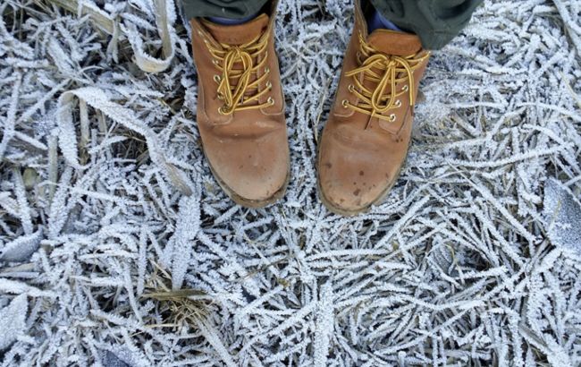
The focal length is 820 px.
Judging by the image, how wide do you think the boot sole at (363,209) is, in centimeters?
10.0
In this picture, how far from the camera is the boot toe cap at (251,173), in centimeters?
95.3
Is the boot toe cap at (251,173)'s width bigger than 5 cm? True or false?
true
What distance is there between the boot toe cap at (251,173) and the boot tongue at (238,30), in centimeters?
17.5
